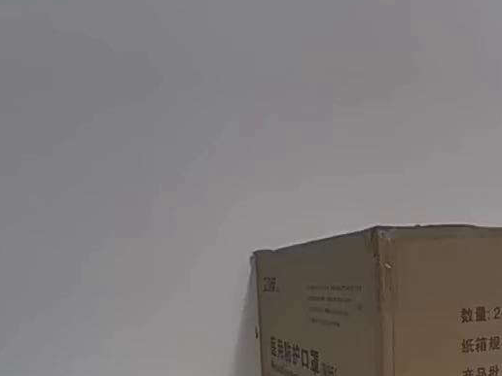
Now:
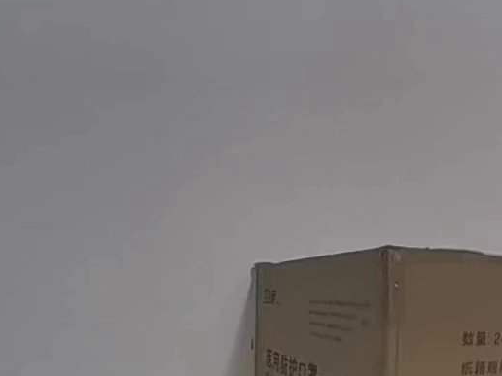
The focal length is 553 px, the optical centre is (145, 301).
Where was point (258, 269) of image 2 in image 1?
[256, 257]
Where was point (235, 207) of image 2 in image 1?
[229, 197]
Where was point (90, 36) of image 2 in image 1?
[71, 37]
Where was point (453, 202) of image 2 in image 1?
[451, 175]
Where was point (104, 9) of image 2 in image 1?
[83, 8]
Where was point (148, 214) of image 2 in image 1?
[142, 210]
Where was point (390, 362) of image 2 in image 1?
[387, 345]
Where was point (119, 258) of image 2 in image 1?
[116, 257]
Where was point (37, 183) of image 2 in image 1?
[29, 187]
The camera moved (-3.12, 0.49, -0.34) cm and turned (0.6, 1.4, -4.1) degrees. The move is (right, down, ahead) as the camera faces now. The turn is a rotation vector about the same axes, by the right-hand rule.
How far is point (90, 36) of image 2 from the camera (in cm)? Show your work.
Match in image 1: (71, 37)
Lens distortion: too large to triangulate
Estimated depth ≈ 123.5 cm
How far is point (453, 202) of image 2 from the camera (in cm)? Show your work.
Match in image 1: (451, 175)
Lens distortion: too large to triangulate
Estimated depth ≈ 132.6 cm
